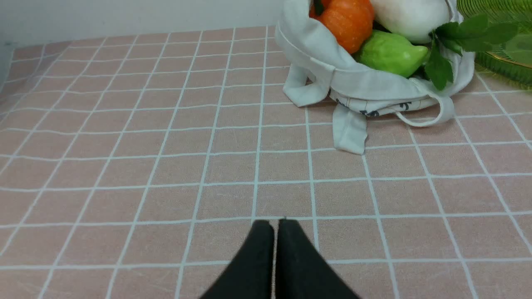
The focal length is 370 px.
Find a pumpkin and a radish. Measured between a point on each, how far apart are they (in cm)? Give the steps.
Pumpkin: pixel (347, 20), depth ≈ 35.6 cm
Radish: pixel (409, 16), depth ≈ 35.0 cm
Difference across the image ≈ 5.6 cm
Depth difference = 35.6 − 35.0 = 0.6 cm
Total distance = √(difference across the image² + depth difference²) = √(5.6² + 0.6²) = 5.6 cm
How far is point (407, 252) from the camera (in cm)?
26.0
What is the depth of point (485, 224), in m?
0.27
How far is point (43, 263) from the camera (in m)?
0.27
